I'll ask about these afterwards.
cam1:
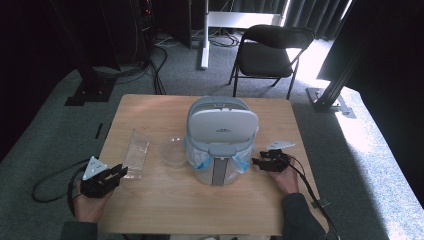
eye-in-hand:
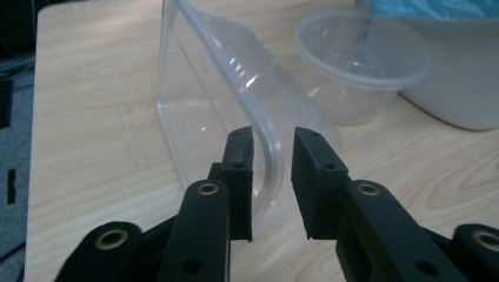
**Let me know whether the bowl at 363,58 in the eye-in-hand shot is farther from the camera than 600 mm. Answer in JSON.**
{"estimate": false}

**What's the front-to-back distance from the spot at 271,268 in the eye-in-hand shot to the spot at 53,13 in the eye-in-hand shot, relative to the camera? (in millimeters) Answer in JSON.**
{"estimate_mm": 201}

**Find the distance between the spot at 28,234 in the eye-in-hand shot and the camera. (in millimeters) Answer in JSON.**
{"estimate_mm": 179}

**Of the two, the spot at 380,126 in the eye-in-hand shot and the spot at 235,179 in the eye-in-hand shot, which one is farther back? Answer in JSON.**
{"estimate": "spot at 380,126 in the eye-in-hand shot"}

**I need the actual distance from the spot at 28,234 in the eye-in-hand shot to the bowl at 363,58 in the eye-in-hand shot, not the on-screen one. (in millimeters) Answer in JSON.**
{"estimate_mm": 369}

